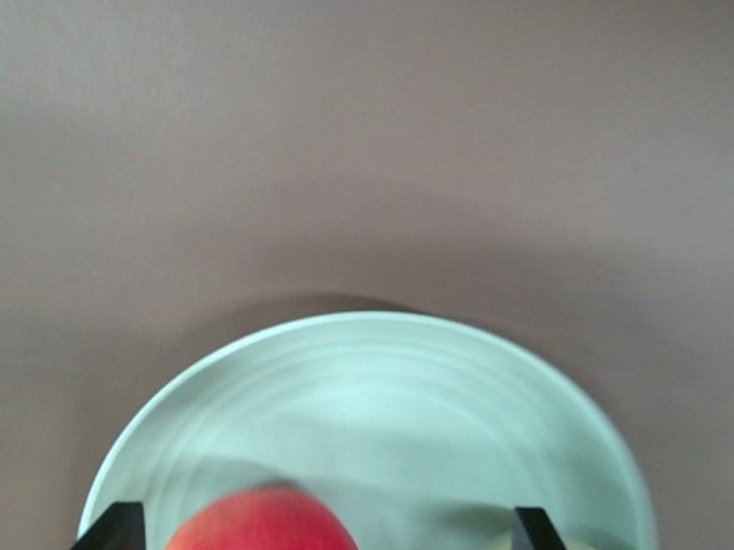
Compute the depth of point (494, 207) in camera coordinates. Report lengths in meters. Leave out the unit.
Answer:
0.248
point (662, 144) further than 0.2 m from cam
Answer:
Yes
Estimate depth: point (437, 65). Report lengths in meters. Leave out the unit.
Answer:
0.239
How far back from the lens is point (347, 421) in meters? Leave out the unit.
Answer:
0.255
how far away is point (662, 144) from point (118, 75)
Report lengths in meters. Leave out the unit.
Answer:
0.212
Estimate the real-world distance between point (347, 421) and point (381, 366). Report lengths in meters. Leave out the unit.
Answer:
0.028
